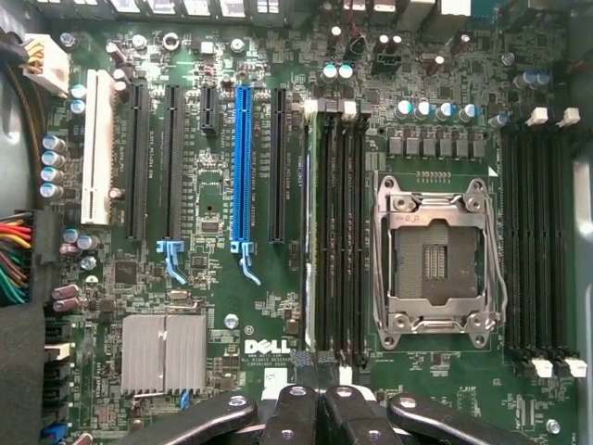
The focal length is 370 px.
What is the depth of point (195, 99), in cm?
21.9
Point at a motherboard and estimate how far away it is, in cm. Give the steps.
Position in the image: (271, 192)
Edge pixels: (64, 226), (569, 222)
Size in the image = √((569 − 64)² + (226 − 222)²) = 505 px
Actual size ≈ 30.5 cm
Distance from the camera = focal length × actual size ÷ size in the image = 370 × 30.5 ÷ 505 = 22.3 cm
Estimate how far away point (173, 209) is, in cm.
20.8
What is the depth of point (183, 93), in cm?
21.8
